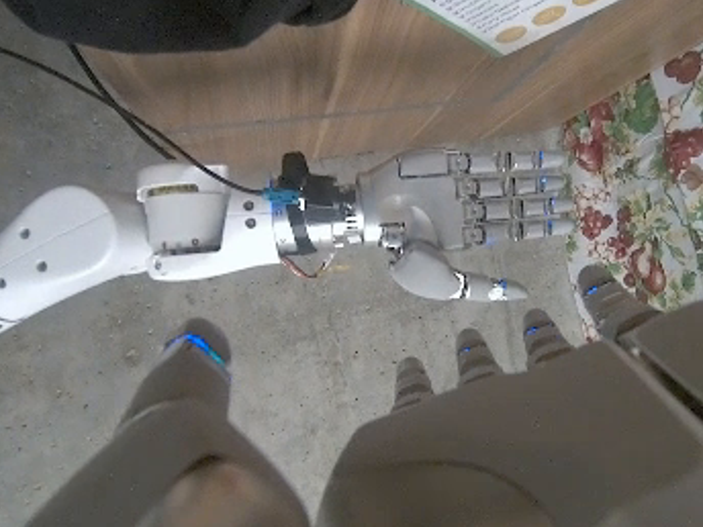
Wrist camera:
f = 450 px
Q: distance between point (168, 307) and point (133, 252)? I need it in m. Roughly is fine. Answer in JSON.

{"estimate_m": 0.44}

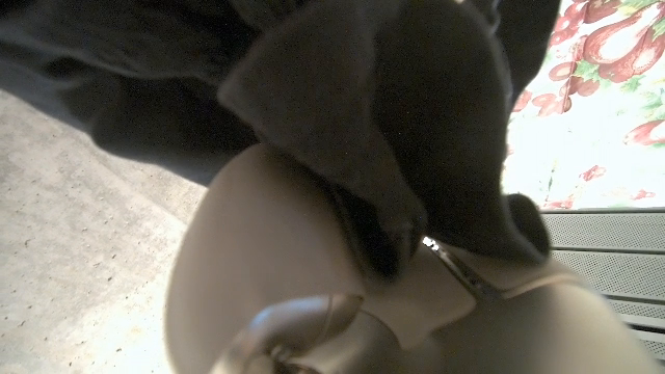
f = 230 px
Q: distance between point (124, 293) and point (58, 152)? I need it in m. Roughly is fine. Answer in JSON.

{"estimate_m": 0.38}

